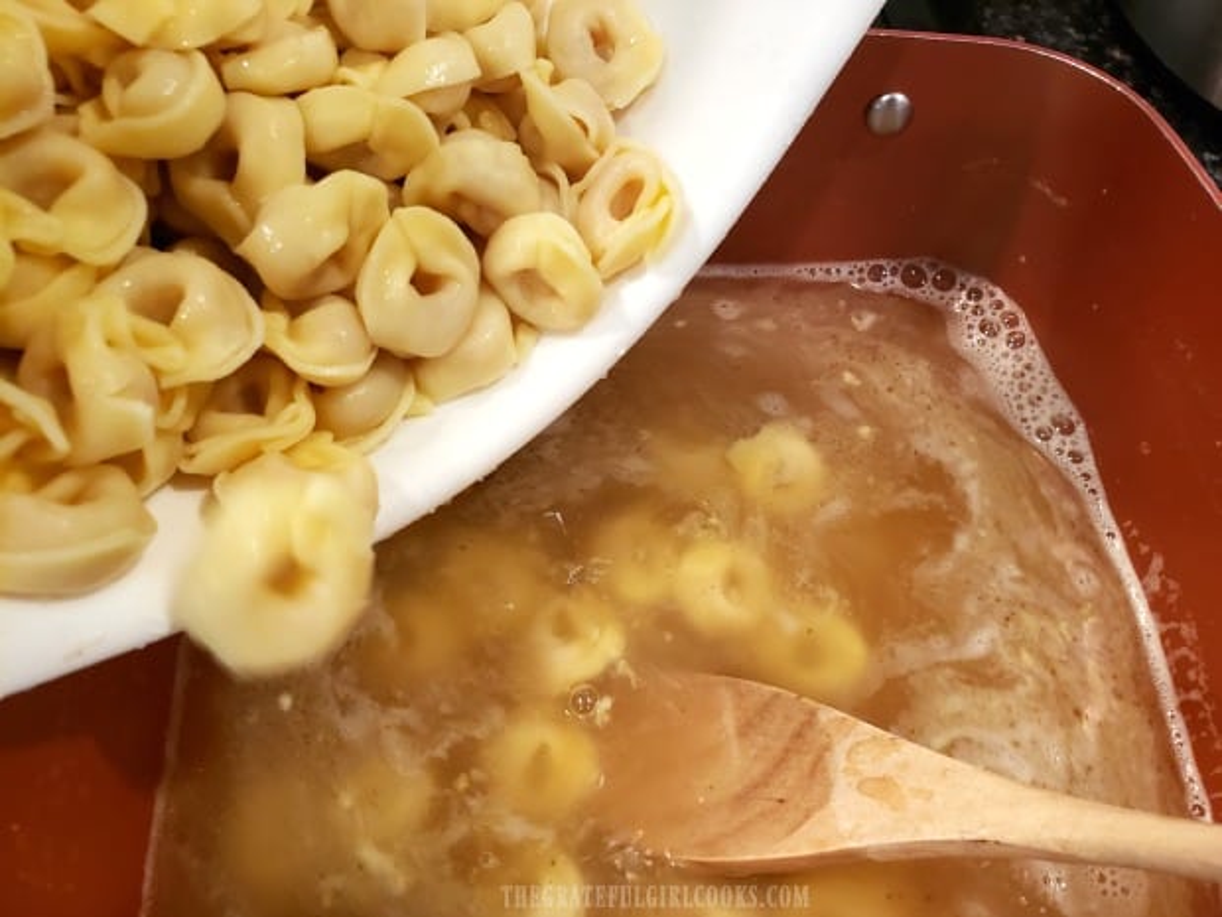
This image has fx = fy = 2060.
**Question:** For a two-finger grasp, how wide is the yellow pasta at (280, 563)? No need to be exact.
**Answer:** I'd estimate 3 cm.

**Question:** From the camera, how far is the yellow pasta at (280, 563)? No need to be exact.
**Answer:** I'd say 25 cm.

